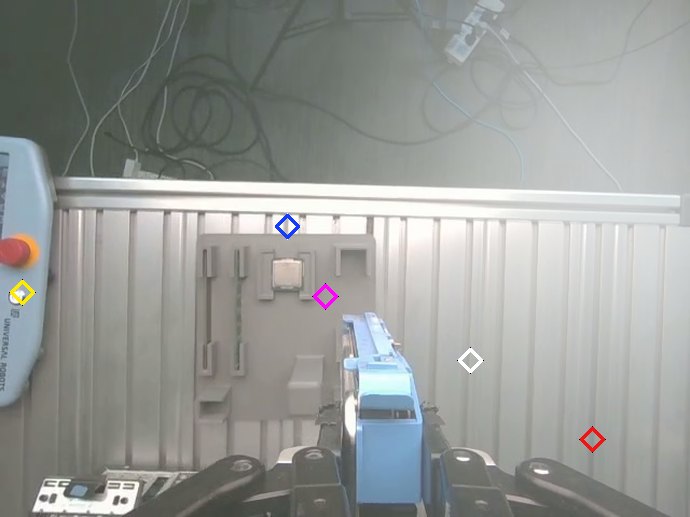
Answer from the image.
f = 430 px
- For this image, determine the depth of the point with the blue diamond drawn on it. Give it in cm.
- I'd say 50.2 cm.
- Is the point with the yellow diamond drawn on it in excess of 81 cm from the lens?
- no
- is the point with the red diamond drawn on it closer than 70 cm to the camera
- yes
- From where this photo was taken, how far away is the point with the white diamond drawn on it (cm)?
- I'd estimate 51.0 cm.
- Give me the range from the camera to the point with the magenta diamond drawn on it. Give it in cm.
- Roughly 49.7 cm from the viewpoint.
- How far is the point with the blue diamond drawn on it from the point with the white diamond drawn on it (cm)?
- Roughly 27.0 cm.
